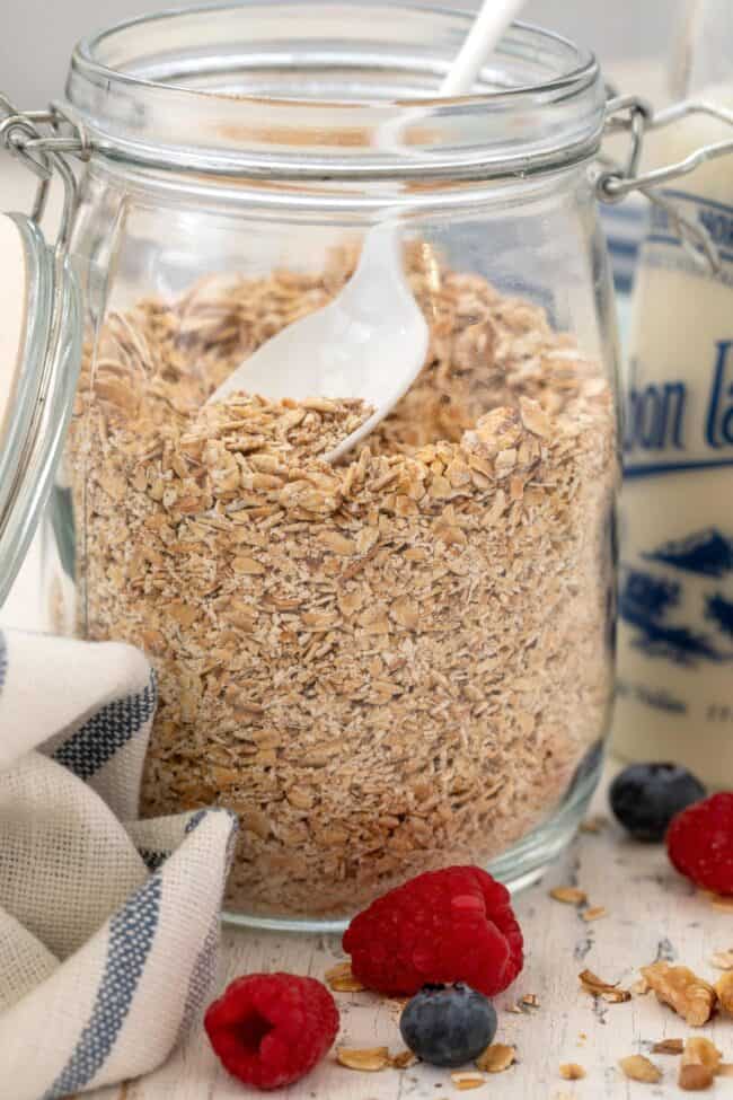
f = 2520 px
[INFO] the blueberry at 652,798 grip opening: 1.5 centimetres
[INFO] d(the chopped nut at 681,992, the spoon bowl at 347,342): 12.8 centimetres
[INFO] closer one (the red raspberry at 436,934, the blueberry at 652,798): The red raspberry
[INFO] the chopped nut at 681,992 overall length: 1.3 centimetres
[INFO] max dimension of the red raspberry at 436,934: 2.9 centimetres
[INFO] width across the red raspberry at 436,934: 1.9 centimetres
